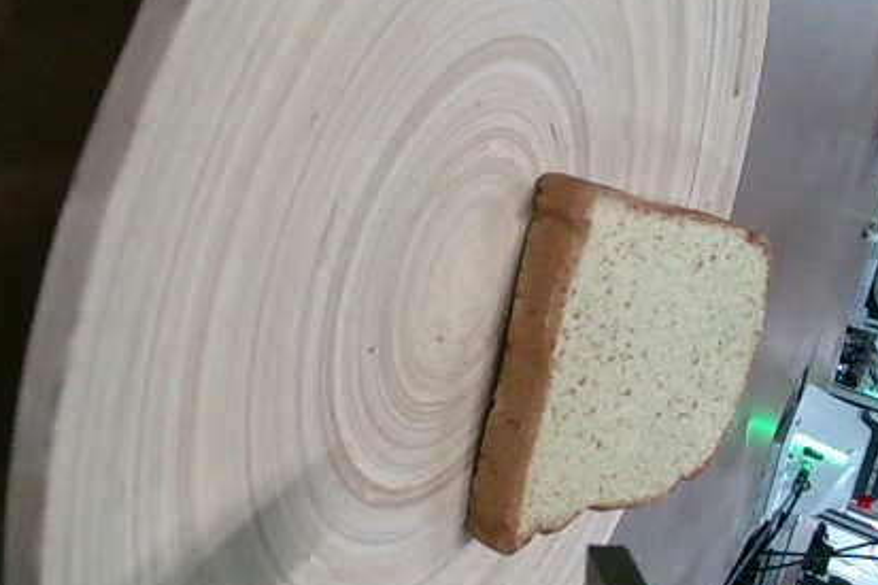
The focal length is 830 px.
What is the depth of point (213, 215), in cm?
11.8
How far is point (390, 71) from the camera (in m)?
0.165
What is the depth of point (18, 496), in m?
0.094
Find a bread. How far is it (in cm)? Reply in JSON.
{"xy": [638, 296], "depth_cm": 26.6}
